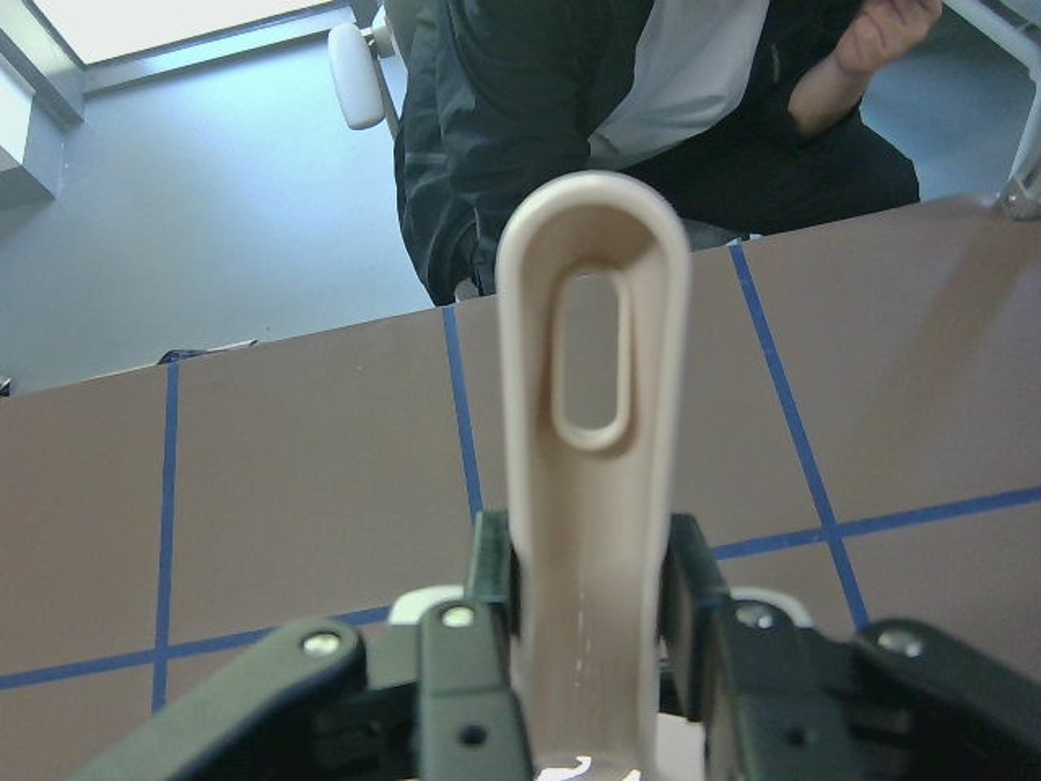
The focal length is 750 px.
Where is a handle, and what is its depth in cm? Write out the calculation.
Pixel: (591, 488)
Edge pixels: (507, 473), (670, 477)
Size in the image = √((670 - 507)² + (477 - 473)²) = 163 px
Physical size ≈ 3.0 cm
Distance = focal length × physical size / size in the image = 750 × 3.0 / 163 = 13.8 cm
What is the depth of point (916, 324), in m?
0.555
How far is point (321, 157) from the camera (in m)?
1.698
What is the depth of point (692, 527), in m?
0.144
